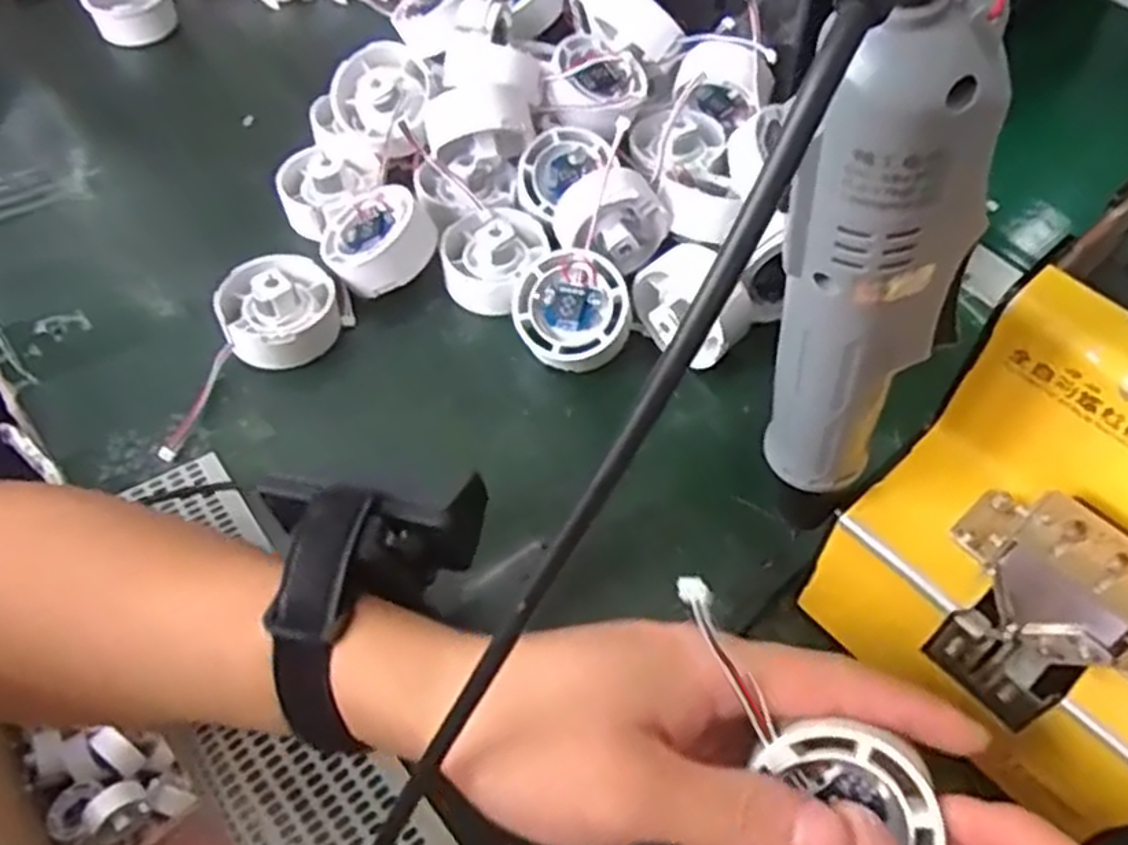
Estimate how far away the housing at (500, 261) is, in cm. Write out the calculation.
Opposite edges: (439, 249), (551, 249)
Real span ≈ 5.8 cm
Apparent span = 551 - 439 = 112 px
Focal length ≈ 890 px
Distance from the camera = focal length × real span / apparent span = 890 × 5.8 / 112 = 46.1 cm
